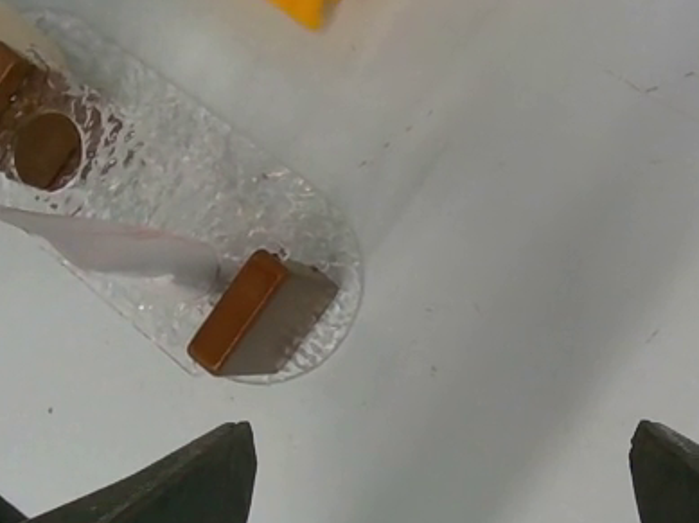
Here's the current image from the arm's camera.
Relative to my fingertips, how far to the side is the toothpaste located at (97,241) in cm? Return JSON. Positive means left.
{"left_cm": 11.7}

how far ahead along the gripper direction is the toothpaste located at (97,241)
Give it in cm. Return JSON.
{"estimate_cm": 9.9}

